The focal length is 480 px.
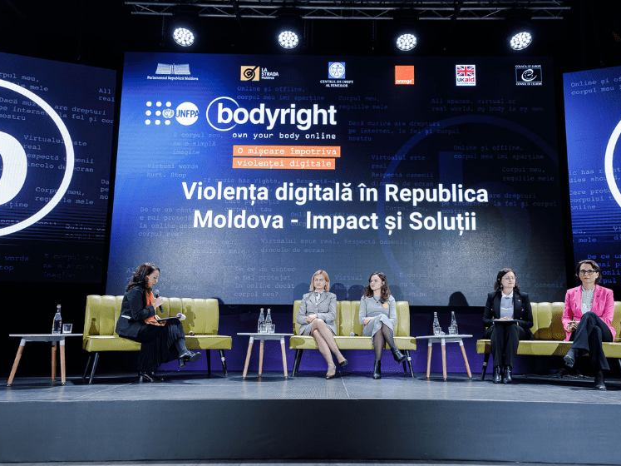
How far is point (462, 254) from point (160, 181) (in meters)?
3.24

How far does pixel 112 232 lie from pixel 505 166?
164 inches

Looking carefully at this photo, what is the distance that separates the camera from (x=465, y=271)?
4913 millimetres

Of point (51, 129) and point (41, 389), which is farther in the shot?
point (51, 129)

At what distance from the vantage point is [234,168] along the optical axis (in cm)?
517

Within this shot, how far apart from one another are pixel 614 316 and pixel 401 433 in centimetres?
256

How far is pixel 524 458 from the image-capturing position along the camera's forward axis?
260 centimetres

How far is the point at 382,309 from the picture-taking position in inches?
178

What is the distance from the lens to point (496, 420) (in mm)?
2658

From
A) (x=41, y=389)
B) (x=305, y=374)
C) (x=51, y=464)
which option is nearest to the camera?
(x=51, y=464)

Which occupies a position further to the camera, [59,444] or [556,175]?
[556,175]

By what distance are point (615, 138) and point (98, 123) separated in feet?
17.9

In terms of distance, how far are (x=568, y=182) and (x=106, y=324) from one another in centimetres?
485

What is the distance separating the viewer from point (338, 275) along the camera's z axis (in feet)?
16.4

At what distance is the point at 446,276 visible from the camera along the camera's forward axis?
16.1 ft

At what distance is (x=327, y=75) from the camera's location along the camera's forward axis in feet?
17.6

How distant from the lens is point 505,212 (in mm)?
4974

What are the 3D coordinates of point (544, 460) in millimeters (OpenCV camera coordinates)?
(1289, 1250, 2591)

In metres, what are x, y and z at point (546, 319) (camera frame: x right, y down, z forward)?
(2.21, 0.81, 4.42)

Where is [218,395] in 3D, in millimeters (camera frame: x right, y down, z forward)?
(-556, 986, 2972)

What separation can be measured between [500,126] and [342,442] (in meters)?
3.84

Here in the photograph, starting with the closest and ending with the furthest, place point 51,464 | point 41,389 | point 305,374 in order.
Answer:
point 51,464
point 41,389
point 305,374

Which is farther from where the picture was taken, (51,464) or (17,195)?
(17,195)
